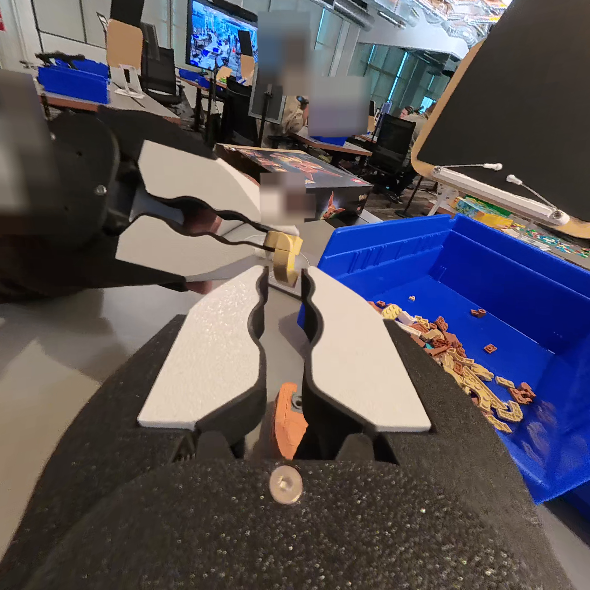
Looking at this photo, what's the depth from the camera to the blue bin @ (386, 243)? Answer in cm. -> The camera is 31.7 centimetres from the blue bin @ (386, 243).
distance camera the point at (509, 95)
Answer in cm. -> Somewhere near 45.6 centimetres.
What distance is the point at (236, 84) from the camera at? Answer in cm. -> Maybe 219.9 centimetres.
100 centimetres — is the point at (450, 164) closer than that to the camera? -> yes
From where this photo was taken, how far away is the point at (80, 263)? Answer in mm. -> About 149 millimetres.
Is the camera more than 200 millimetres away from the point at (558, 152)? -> yes
